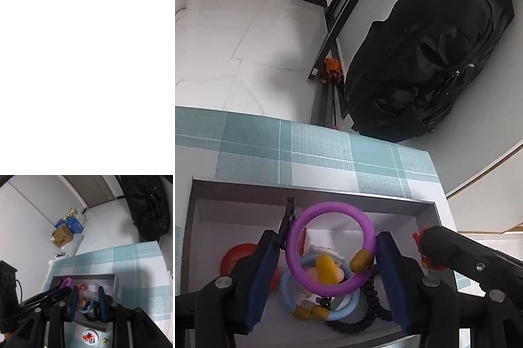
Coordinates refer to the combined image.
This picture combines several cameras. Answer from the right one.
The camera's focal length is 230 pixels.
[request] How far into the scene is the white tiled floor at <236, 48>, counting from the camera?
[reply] 92.5 centimetres
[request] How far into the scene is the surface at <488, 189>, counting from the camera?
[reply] 47.5 centimetres
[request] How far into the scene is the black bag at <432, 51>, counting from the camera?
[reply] 34.0 centimetres
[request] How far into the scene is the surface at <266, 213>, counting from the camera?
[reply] 15.2 centimetres
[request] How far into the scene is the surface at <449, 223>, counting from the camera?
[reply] 28.1 centimetres
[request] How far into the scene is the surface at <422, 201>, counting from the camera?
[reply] 18.1 centimetres
